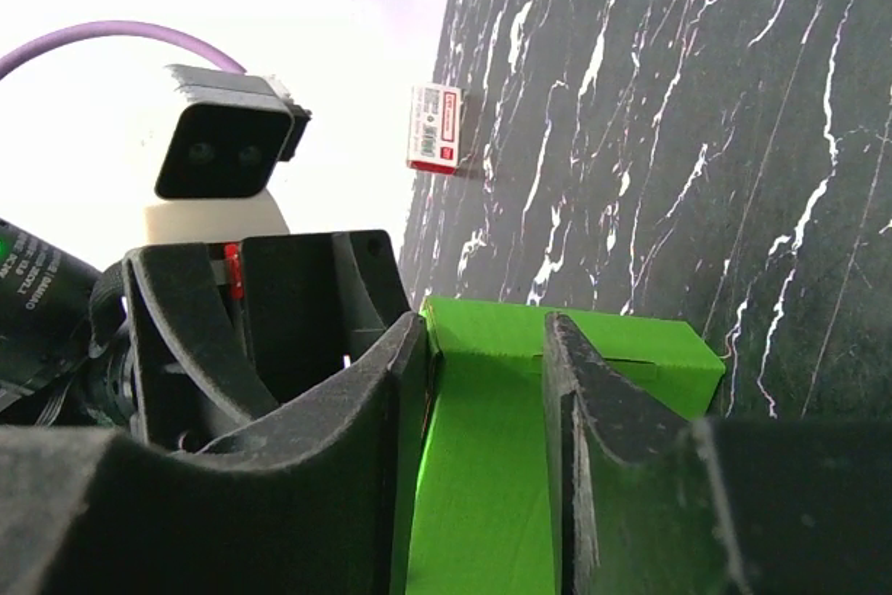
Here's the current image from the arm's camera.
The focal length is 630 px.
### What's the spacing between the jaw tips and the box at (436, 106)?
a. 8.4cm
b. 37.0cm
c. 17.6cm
b. 37.0cm

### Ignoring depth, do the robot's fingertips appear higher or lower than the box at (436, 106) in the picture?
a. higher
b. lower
b. lower

